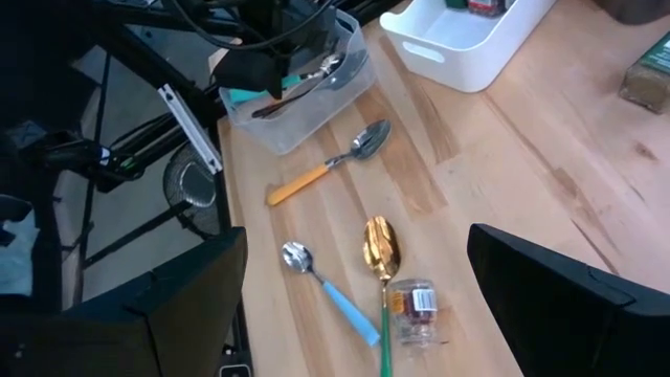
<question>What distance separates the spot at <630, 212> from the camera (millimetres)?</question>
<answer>289</answer>
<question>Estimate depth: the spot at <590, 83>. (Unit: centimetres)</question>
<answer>34.7</answer>
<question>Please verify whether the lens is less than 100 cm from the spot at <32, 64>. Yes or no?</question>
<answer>no</answer>
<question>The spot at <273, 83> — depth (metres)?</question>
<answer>0.396</answer>
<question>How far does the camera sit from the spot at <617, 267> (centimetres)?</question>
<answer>27.8</answer>
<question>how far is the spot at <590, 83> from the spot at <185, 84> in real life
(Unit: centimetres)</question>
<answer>53.3</answer>
